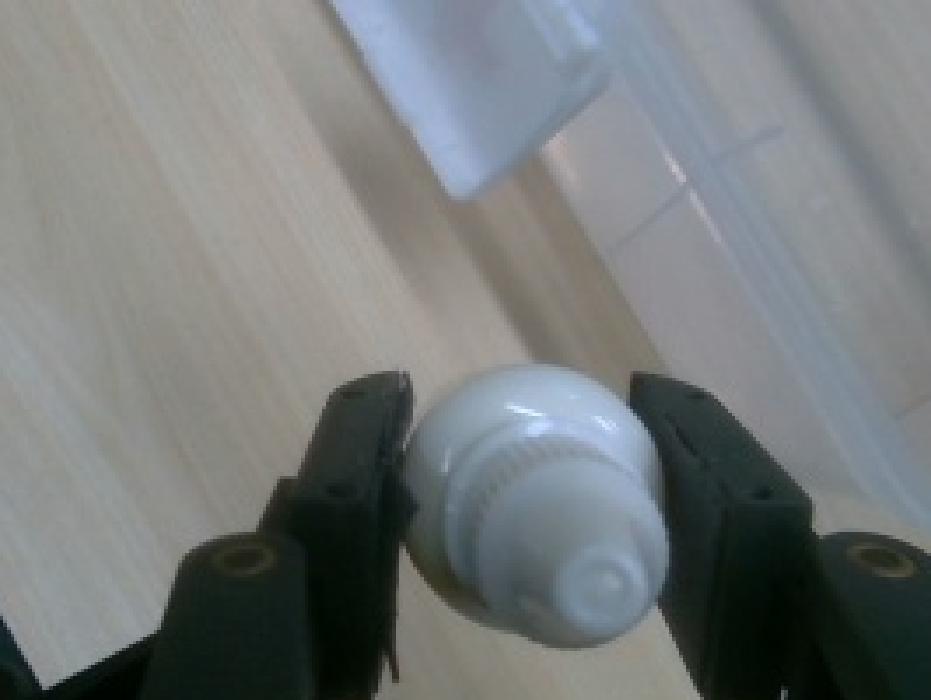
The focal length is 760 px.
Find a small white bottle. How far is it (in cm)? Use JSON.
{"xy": [530, 460], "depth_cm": 7.5}
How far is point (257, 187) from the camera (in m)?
0.24
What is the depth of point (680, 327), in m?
0.24
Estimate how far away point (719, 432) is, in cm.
8.8
